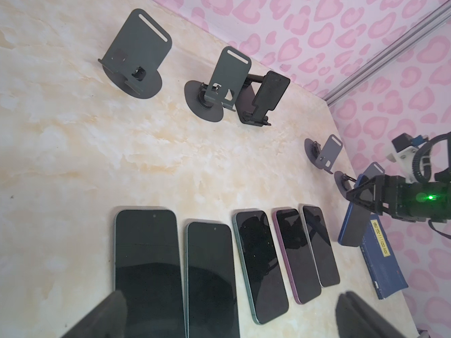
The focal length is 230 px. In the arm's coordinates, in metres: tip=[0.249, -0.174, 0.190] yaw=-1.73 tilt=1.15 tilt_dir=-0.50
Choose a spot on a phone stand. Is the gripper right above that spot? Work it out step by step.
Phone stand: pixel (141, 45)
Where the gripper would land: (113, 321)
Gap right in the image ≈ -0.056 m (measured parallel to the ground, though from here the point appears right of the landing spot)
Gap up in the image ≈ 0.285 m
Image right, in the arm's axes = (cos(yaw), sin(yaw)) = (cos(-1.73), sin(-1.73)) = (-0.159, -0.987)
Image up, in the arm's axes = (-sin(yaw), cos(yaw)) = (0.987, -0.159)
Move = gap right × image right + gap up × image up = -0.056 × (-0.159, -0.987) + 0.285 × (0.987, -0.159) = (0.290, 0.010) m
Goal = tip + move = (0.249, -0.174) + (0.290, 0.010) = (0.539, -0.164) m
Distance to move = √(0.290² + 0.010²) = 0.290 m
Lined up (within 0.02 m)? 0.290 ≥ 0.02, so no
